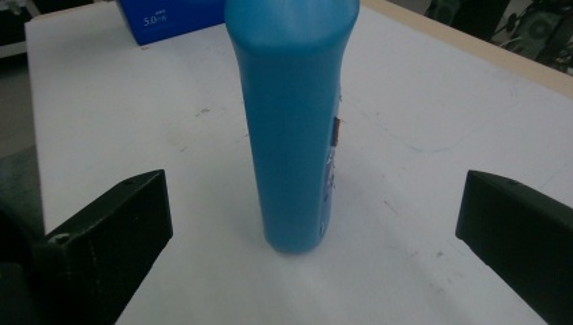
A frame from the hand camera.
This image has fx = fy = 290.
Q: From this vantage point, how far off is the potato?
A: I can't see the potato here.
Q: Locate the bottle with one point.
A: <293, 127>
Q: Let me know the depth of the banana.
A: This photo doesn't show any banana.
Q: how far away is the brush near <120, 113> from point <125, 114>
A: This photo doesn't show any brush.
